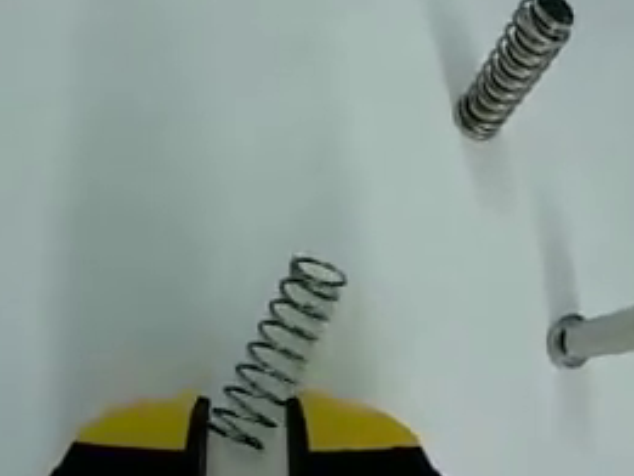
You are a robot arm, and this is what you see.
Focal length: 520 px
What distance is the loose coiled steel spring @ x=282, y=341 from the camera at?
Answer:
5.4 inches.
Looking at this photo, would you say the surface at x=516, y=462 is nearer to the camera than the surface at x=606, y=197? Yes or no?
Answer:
Yes.
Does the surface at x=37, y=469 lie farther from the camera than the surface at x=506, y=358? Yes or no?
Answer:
No.
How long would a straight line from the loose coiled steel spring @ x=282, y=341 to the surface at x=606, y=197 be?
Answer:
4.8 inches.
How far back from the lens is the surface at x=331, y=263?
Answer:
5.7 inches.
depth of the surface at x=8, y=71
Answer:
5.9 inches.
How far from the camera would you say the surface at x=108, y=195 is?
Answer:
5.6 inches.
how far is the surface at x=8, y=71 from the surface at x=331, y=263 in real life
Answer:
5.1 inches.
